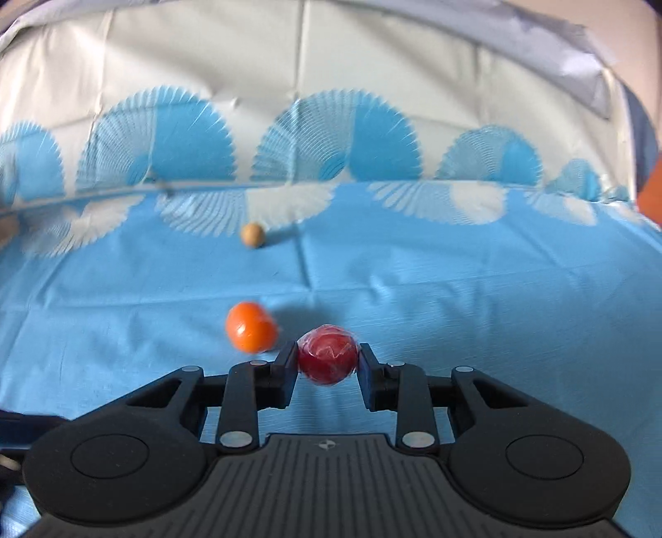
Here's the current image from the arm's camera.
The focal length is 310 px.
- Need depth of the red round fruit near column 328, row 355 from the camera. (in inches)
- 5.0 inches or so.
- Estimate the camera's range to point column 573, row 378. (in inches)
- It's about 7.3 inches away.
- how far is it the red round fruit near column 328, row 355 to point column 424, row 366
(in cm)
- Straight line: 10.8 centimeters.
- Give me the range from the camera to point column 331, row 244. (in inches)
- Estimated at 13.0 inches.
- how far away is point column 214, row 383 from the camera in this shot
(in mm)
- The camera is 88 millimeters from point column 214, row 383.
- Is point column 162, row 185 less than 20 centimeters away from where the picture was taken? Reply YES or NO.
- NO
